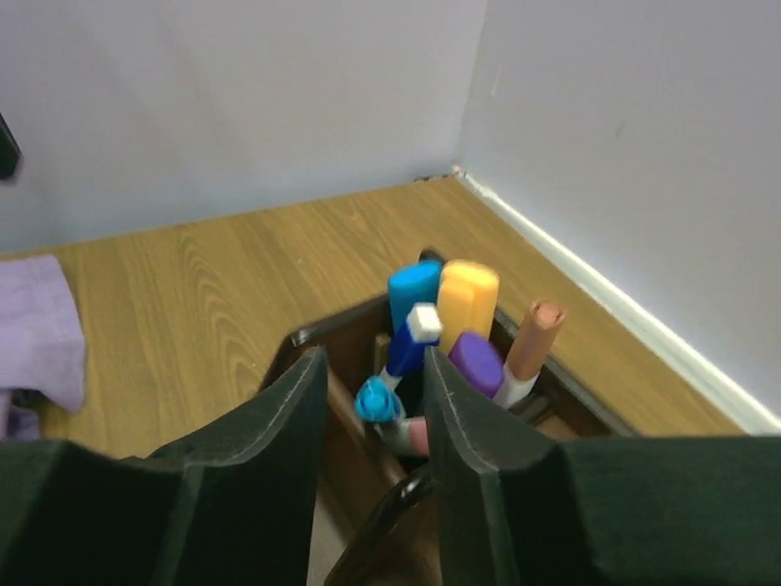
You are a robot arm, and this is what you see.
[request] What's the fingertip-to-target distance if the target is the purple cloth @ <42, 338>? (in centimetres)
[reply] The fingertips are 28.3 cm from the purple cloth @ <42, 338>.
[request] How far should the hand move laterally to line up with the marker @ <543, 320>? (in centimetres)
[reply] Roughly 5.5 cm to the right.
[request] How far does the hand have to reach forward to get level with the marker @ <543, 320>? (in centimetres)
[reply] About 1.3 cm along the axis.
